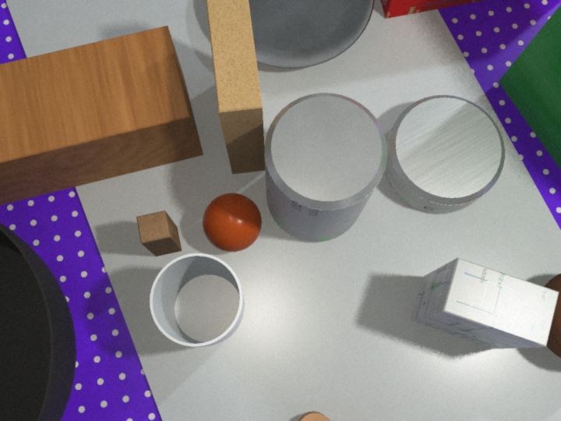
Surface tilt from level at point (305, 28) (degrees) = 0
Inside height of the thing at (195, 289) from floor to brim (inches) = 2.7
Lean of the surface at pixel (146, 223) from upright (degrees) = 90
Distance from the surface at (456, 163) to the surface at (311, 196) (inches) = 5.5
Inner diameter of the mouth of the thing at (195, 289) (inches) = 2.1
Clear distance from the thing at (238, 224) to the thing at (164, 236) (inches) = 0.8
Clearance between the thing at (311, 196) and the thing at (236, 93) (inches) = 0.2
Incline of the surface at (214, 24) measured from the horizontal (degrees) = 0
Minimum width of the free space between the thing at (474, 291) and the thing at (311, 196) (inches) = 2.5
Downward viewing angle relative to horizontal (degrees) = 76
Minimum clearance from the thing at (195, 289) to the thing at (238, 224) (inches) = 0.6
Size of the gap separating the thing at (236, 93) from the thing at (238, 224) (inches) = 0.8
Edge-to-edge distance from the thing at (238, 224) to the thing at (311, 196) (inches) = 0.3
